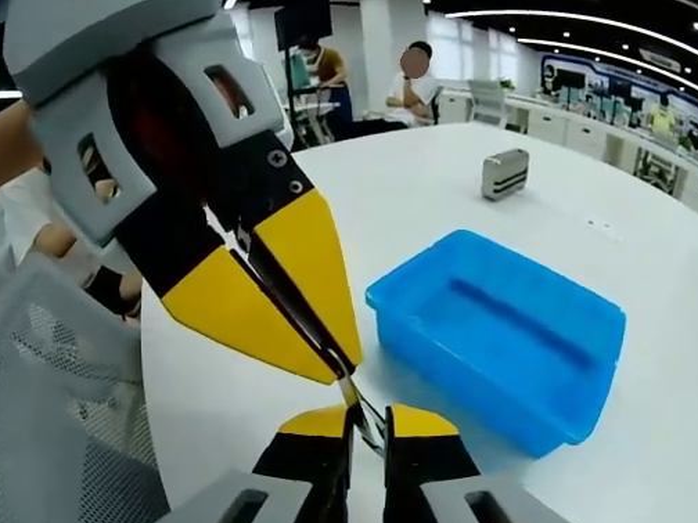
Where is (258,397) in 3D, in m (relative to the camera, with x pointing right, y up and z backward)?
(-0.068, -0.100, -0.192)

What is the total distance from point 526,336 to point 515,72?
6.38 m

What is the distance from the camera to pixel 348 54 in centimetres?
357.6

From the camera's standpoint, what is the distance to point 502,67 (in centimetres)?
410.1

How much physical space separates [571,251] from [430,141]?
540 millimetres

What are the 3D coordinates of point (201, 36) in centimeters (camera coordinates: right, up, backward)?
(-4.9, 7.2, -6.5)

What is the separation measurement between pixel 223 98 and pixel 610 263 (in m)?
0.41

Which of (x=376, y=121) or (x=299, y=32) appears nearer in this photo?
(x=299, y=32)

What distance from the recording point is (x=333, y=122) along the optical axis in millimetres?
2264

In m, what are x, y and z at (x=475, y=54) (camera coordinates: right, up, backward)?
(2.182, 3.701, -3.887)

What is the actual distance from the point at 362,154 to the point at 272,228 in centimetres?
64.5

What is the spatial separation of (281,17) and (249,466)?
2200 millimetres

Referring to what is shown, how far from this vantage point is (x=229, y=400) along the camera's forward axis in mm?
190

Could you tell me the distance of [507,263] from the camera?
8.58 inches

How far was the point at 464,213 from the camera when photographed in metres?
0.38

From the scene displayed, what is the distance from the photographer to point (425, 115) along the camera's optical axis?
193.4cm

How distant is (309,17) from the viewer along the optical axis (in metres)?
1.35

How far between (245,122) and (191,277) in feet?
0.14

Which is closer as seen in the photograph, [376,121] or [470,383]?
[470,383]

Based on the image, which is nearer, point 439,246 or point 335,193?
point 439,246

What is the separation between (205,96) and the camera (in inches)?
2.58

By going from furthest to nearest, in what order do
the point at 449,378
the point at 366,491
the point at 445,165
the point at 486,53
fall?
the point at 486,53
the point at 445,165
the point at 449,378
the point at 366,491

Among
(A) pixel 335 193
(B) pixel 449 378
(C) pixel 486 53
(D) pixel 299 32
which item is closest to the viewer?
(B) pixel 449 378
